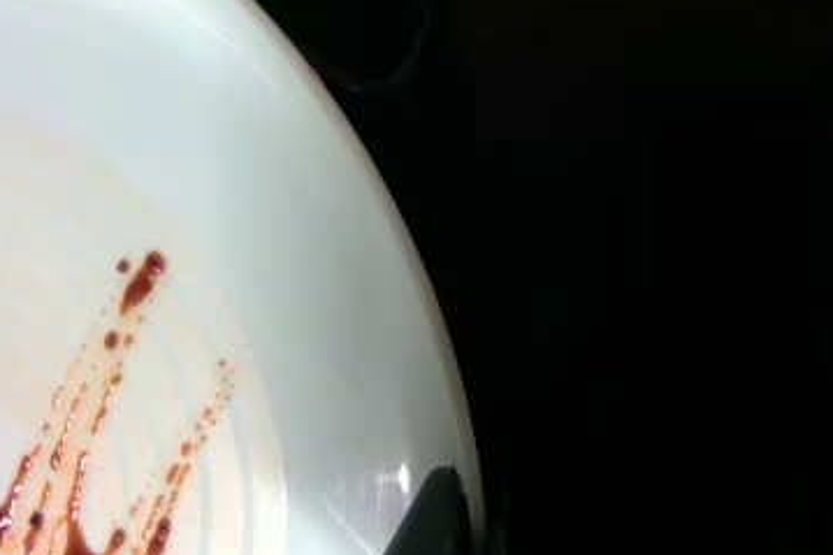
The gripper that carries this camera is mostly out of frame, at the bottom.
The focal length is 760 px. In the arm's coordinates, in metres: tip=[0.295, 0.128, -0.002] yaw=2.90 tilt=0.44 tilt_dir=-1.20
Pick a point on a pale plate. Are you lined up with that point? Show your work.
Pale plate: at (29, 105)
Where the gripper would land: (478, 516)
Offset right in the picture ≈ -0.067 m
Offset up in the picture ≈ 0.056 m
Picture right, in the arm's axes = (cos(yaw), sin(yaw)) = (cos(2.90), sin(2.90)) = (-0.971, 0.239)
Picture up, in the arm's axes = (-sin(yaw), cos(yaw)) = (-0.239, -0.971)
Move = offset right × picture right + offset up × picture up = -0.067 × (-0.971, 0.239) + 0.056 × (-0.239, -0.971) = (0.052, -0.070) m
Goal = tip + move = (0.295, 0.128) + (0.052, -0.070) = (0.347, 0.058) m
Distance to move = √(0.052² + (-0.070)²) = 0.087 m
Lined up (within 0.02 m)? 0.087 ≥ 0.02, so no
